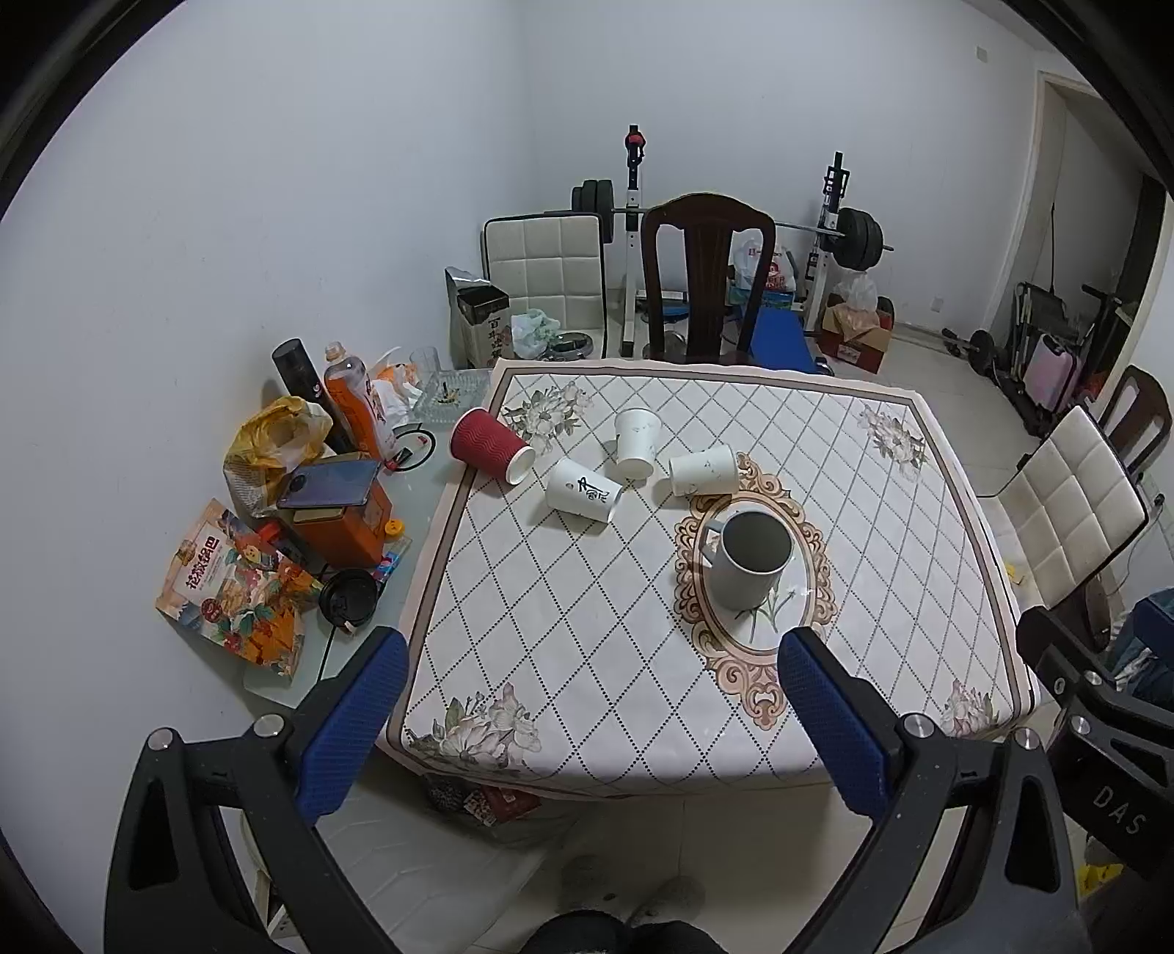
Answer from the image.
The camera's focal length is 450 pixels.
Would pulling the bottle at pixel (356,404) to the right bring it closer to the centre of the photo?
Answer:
yes
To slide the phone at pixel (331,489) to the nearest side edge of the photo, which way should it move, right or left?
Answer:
left
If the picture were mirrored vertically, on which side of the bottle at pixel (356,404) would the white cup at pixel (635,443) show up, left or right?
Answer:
right
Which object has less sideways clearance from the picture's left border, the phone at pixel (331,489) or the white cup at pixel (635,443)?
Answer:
the phone
